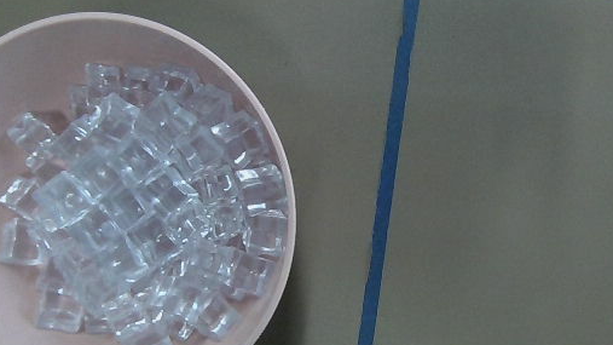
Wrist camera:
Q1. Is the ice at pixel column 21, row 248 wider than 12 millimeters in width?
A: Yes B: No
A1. A: Yes

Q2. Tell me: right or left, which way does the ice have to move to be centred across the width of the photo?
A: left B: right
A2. B: right

